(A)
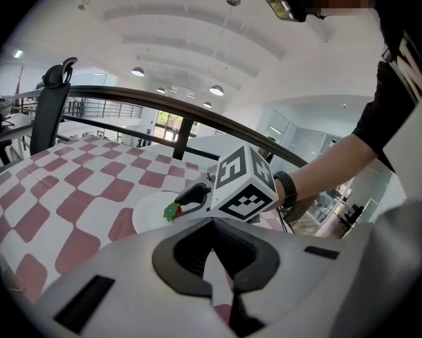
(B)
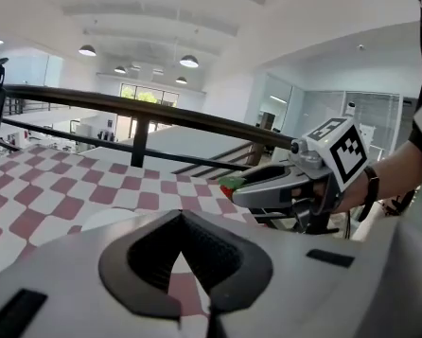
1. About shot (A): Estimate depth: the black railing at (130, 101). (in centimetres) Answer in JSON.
{"value_cm": 41.1}
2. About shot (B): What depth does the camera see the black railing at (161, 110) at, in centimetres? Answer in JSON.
{"value_cm": 54.5}
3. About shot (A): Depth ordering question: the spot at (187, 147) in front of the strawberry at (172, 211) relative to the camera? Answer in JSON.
{"value": false}
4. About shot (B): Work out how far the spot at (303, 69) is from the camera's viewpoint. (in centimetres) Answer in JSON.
{"value_cm": 222.8}
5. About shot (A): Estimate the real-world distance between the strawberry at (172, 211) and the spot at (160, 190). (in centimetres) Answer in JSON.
{"value_cm": 12.0}
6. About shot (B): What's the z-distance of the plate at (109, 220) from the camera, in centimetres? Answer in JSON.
{"value_cm": 28.2}
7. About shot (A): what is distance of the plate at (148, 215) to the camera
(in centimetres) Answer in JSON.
{"value_cm": 18.8}
